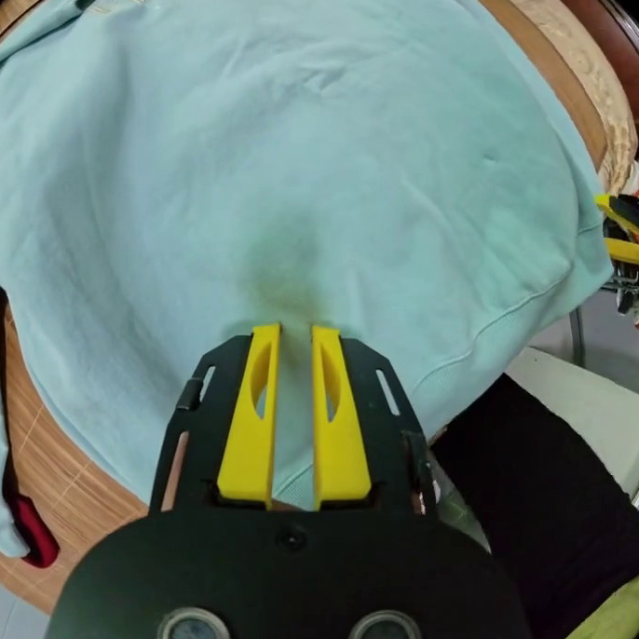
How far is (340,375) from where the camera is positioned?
0.096 metres

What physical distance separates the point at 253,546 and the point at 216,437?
0.036 meters

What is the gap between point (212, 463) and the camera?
0.202 ft

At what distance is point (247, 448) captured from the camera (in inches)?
2.66

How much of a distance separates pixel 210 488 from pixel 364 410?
0.053 m

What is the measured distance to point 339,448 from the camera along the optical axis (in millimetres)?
71

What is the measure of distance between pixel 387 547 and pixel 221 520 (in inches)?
1.46

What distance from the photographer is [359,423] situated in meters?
0.080

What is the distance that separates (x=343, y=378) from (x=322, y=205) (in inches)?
4.22

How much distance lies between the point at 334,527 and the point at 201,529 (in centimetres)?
2.9

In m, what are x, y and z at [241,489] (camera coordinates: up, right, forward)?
(-0.044, -0.019, 0.057)

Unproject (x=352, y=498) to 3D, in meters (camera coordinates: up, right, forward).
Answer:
(-0.047, 0.010, 0.059)

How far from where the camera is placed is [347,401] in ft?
0.283

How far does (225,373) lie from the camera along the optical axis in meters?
0.091

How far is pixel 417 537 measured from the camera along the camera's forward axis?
4.5 centimetres

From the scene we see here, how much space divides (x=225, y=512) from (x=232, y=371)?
0.178 ft

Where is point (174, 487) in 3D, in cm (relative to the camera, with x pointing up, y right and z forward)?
(-4.5, -3.8, 5.4)

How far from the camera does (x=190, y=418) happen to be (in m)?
0.072
